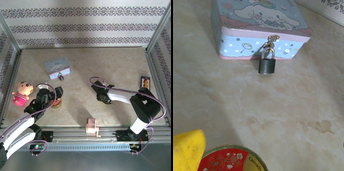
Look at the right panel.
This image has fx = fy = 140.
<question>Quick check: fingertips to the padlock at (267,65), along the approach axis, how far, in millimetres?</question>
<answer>Roughly 185 mm</answer>
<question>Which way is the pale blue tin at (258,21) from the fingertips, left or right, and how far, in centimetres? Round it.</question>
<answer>Left by 3 cm</answer>
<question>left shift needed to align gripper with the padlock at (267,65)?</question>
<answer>Yes</answer>
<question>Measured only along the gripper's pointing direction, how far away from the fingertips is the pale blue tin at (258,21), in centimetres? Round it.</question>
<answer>Roughly 19 cm</answer>
